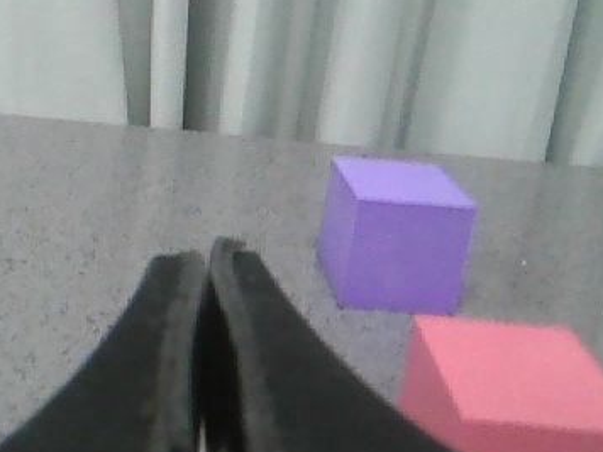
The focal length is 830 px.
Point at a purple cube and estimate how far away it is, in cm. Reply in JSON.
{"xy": [395, 236], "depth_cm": 41.6}
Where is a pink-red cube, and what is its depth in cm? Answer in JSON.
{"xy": [524, 415], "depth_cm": 25.5}
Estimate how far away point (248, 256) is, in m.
0.111
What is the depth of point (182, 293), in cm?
9.9
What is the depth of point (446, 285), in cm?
42.6
